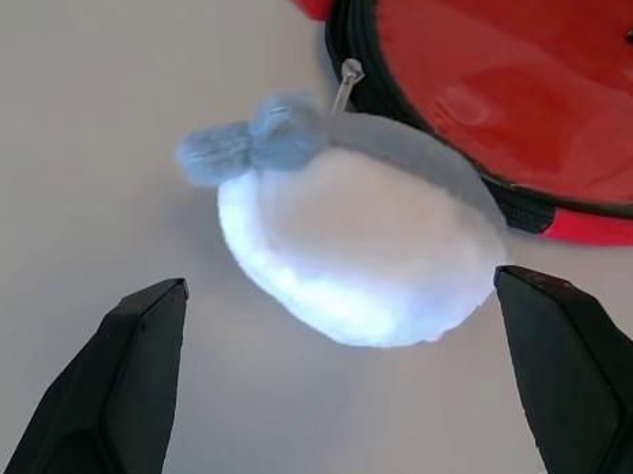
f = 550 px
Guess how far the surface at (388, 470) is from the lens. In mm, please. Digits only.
185
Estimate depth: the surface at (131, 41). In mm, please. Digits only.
236
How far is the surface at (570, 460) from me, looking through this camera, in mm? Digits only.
85
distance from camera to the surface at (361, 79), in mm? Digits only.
235
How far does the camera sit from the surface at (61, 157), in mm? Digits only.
208
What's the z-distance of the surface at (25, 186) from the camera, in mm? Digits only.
200
